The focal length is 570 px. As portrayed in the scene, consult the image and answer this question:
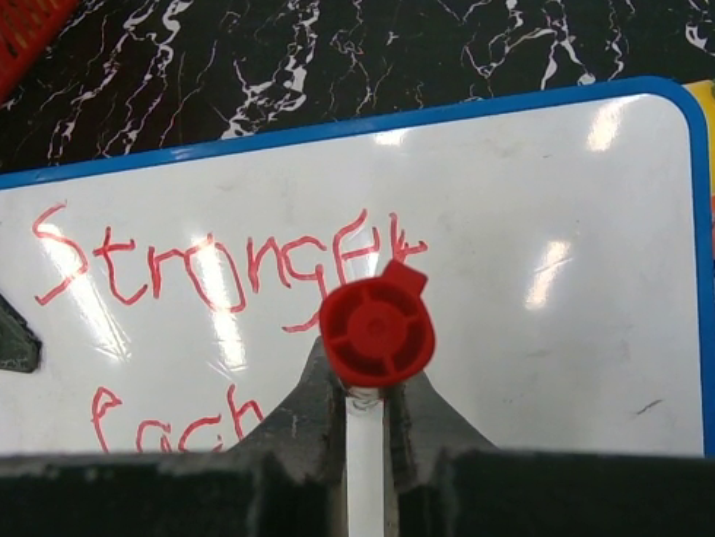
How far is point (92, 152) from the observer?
469 mm

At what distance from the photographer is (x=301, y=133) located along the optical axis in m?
0.212

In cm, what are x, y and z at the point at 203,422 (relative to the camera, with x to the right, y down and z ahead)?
(-6.3, 6.3, 23.4)

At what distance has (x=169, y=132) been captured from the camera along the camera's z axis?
46.2 cm

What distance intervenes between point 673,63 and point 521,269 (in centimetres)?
28.7

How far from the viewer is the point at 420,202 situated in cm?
20.8

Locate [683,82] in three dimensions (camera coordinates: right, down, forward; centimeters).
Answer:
(22.2, -12.7, 38.2)

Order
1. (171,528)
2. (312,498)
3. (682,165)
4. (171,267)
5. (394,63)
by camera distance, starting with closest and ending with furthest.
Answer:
1. (171,528)
2. (312,498)
3. (682,165)
4. (171,267)
5. (394,63)

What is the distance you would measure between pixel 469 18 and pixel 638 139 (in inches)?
12.32

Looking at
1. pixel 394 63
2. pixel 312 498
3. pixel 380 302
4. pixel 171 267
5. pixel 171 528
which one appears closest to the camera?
pixel 171 528

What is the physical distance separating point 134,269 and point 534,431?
6.62 inches

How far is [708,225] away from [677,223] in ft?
0.033

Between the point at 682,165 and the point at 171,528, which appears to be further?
the point at 682,165

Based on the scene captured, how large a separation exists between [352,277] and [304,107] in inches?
10.44

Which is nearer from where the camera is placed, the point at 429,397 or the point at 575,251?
the point at 429,397

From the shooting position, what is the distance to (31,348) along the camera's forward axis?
0.242 metres

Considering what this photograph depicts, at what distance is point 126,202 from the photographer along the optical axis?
9.01 inches

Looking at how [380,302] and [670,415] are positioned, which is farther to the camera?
[670,415]

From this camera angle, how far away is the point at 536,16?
0.447 meters

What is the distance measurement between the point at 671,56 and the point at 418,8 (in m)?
0.203

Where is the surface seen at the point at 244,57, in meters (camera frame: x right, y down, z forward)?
(-0.096, -0.179, 0.493)

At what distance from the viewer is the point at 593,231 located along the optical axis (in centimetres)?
19.8

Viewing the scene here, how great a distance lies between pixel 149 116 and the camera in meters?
0.477
